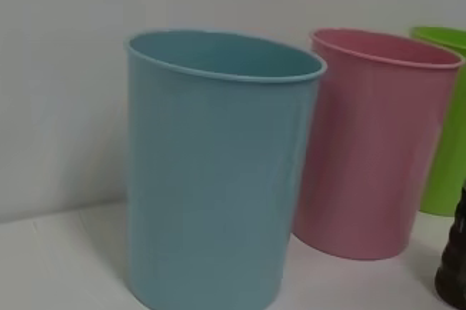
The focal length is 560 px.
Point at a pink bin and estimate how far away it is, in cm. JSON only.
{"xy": [376, 125], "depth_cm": 50.4}
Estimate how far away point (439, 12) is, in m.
0.78
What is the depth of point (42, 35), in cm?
49.0
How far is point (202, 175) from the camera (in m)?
0.39
